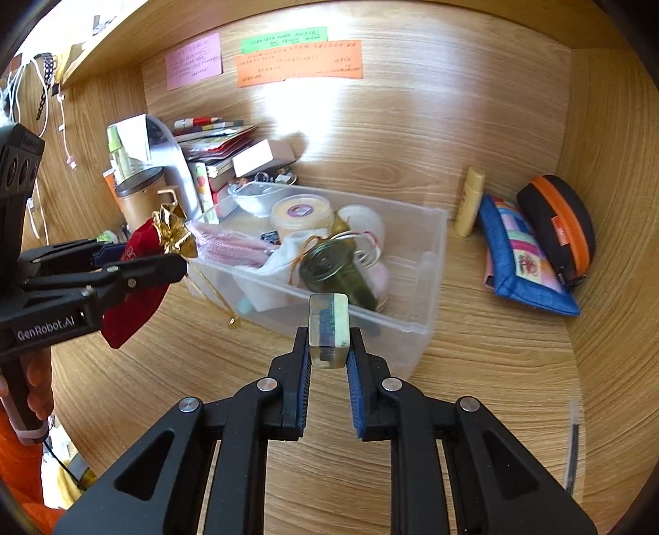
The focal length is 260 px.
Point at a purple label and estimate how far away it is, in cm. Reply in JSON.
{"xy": [298, 210], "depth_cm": 27.4}
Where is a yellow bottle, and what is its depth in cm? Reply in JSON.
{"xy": [474, 182], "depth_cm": 28.3}
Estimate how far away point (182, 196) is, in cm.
36.1
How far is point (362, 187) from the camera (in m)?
0.40
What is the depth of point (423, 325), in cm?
14.3
